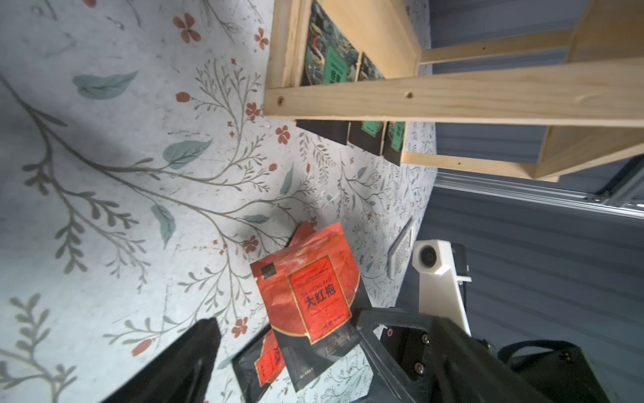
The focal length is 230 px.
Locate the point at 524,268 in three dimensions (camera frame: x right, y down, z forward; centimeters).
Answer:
(58.2, 18.1, 64.6)

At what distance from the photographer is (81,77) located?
10.2 cm

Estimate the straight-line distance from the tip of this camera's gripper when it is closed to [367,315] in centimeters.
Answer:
10.6

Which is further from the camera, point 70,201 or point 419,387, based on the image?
point 419,387

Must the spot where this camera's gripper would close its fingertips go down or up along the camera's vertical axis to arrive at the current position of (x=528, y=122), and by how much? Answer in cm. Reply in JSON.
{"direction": "up", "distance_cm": 8.1}

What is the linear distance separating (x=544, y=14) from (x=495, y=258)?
568 millimetres

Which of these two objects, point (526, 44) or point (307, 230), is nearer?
point (307, 230)

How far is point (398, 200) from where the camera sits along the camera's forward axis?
518 mm

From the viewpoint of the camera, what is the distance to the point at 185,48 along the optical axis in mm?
132

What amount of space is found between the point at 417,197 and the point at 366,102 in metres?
0.585

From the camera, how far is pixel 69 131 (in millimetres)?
102

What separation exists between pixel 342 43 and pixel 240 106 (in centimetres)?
11.8

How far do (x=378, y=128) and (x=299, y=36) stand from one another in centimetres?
15.3

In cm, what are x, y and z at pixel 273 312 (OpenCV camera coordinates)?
(-3.5, 7.6, 16.6)

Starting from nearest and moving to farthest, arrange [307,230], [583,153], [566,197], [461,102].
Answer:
[461,102], [583,153], [307,230], [566,197]

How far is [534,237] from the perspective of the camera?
667mm

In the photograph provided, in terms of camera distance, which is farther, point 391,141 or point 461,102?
point 391,141

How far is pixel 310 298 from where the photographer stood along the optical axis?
17.8 centimetres

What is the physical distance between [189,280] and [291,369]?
9.5 cm

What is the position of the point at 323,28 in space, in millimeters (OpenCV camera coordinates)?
(1, -132, 185)

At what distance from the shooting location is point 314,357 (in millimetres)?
172

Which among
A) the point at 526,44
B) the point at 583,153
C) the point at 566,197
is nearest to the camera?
the point at 583,153

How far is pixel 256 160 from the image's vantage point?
18.6cm

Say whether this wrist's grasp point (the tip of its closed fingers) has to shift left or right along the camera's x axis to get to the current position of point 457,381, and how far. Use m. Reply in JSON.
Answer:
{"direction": "right", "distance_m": 0.048}

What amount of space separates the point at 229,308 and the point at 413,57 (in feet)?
1.364

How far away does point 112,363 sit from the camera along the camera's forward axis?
13.2 cm

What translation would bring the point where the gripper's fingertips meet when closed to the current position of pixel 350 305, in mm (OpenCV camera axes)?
(24, 31, 93)
